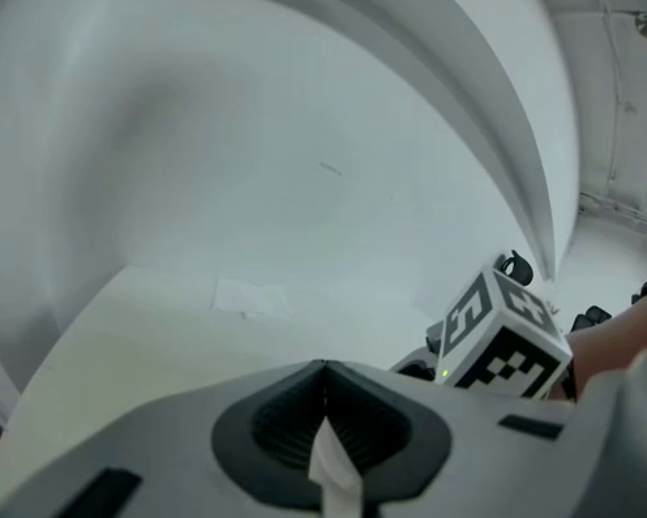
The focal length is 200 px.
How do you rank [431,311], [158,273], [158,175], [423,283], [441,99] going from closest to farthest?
[158,175] < [158,273] < [441,99] < [423,283] < [431,311]

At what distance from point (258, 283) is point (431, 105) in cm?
60.6

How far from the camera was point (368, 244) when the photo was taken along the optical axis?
0.472m

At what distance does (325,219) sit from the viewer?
0.405 meters

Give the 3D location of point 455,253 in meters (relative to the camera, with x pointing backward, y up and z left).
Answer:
(-0.654, 0.022, -0.496)

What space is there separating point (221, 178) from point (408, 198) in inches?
16.87

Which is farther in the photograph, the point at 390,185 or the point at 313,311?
the point at 390,185

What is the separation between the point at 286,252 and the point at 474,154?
2.207ft

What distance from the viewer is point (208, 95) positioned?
0.241 m

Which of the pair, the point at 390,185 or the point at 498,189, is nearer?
the point at 390,185

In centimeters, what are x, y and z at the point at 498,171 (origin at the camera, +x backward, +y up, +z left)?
(-60.0, 36.3, -71.0)

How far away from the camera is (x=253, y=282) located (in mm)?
392

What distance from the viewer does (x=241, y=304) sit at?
322 mm

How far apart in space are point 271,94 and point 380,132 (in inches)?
9.14

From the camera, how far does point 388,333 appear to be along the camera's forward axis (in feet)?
1.388

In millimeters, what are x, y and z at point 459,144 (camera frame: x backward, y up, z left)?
(-472, 349, -406)

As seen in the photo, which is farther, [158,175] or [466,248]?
[466,248]

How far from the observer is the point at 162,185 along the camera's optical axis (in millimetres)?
266

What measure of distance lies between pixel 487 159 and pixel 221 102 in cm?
82.2

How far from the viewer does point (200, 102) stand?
241 millimetres

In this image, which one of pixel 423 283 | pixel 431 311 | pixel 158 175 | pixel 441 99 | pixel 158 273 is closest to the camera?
pixel 158 175

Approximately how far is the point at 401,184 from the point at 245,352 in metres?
0.472

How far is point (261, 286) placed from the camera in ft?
1.302
